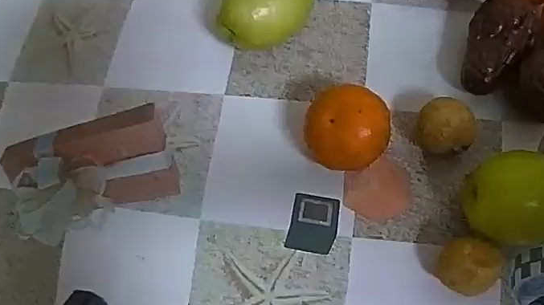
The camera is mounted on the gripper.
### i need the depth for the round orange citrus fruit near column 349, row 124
Approximately 19.5cm

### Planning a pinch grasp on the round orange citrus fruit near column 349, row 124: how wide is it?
Approximately 3.4cm

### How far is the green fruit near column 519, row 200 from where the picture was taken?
Approximately 17.6cm

